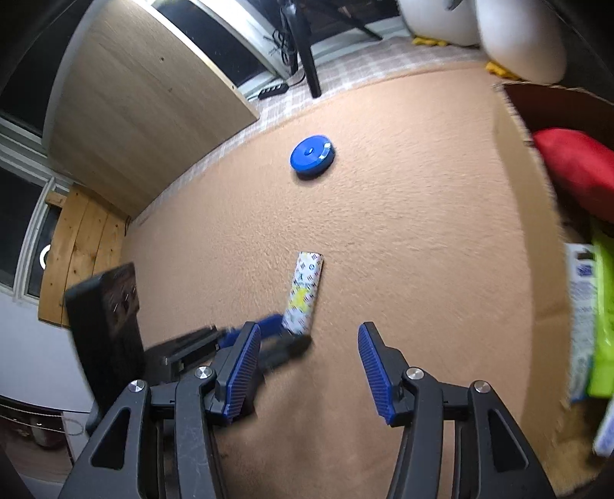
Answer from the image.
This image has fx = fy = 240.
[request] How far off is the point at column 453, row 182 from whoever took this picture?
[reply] Looks like 157 millimeters.
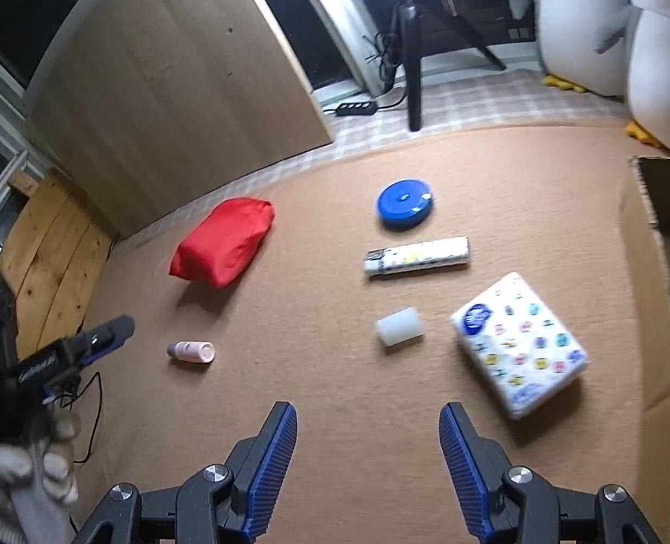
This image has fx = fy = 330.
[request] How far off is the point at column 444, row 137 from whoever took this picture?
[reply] Looks like 331 millimeters.
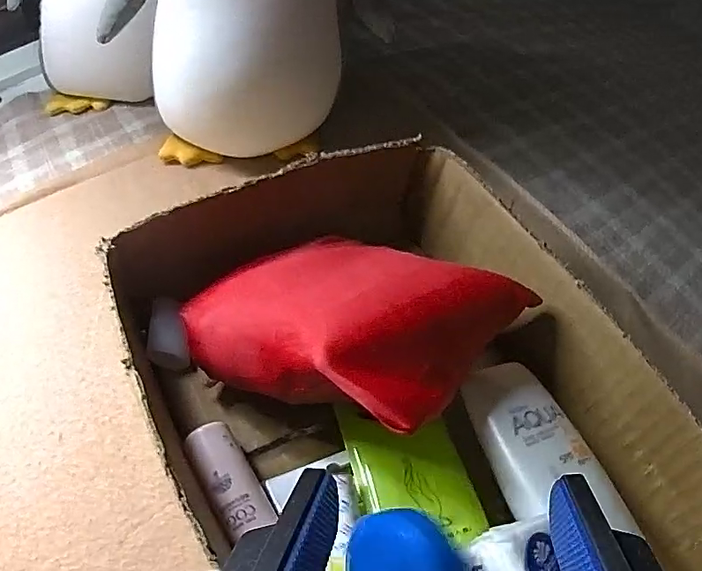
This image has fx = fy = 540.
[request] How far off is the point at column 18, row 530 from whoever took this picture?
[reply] Looks like 188 millimeters.
